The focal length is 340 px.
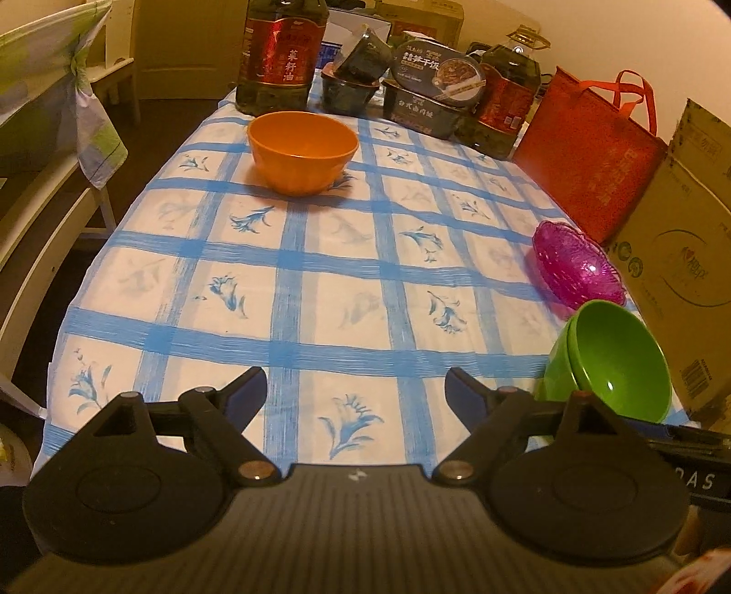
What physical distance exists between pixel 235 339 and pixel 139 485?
0.798ft

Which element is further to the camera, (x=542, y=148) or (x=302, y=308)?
(x=542, y=148)

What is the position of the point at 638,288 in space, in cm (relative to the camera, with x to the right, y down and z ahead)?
(54.5, 0.0, 49.3)

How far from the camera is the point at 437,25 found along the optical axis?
49.17 inches

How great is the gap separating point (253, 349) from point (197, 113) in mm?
1833

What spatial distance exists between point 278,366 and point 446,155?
567 millimetres

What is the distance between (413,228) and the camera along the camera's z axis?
441 millimetres

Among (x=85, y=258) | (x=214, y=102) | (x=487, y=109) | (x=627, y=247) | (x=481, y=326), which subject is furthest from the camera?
(x=214, y=102)

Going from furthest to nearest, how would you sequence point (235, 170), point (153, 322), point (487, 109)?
point (487, 109) → point (235, 170) → point (153, 322)

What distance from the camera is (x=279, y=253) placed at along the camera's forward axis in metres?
0.361

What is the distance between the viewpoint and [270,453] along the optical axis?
226 millimetres

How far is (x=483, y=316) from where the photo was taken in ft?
1.209

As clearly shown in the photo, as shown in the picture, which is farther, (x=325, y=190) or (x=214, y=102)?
(x=214, y=102)

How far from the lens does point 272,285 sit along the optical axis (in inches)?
13.04

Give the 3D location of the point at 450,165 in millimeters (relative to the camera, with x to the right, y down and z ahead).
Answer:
(185, -243, 622)

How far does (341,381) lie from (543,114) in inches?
29.77

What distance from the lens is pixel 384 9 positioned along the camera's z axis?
1.200 metres

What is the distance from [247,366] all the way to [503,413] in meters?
0.230

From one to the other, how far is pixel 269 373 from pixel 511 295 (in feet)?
1.016

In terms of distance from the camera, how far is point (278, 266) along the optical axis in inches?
13.73

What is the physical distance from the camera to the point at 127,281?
28.5 centimetres

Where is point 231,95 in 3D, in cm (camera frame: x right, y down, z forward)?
(-29.4, -45.2, 66.7)

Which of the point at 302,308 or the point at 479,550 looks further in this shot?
the point at 302,308
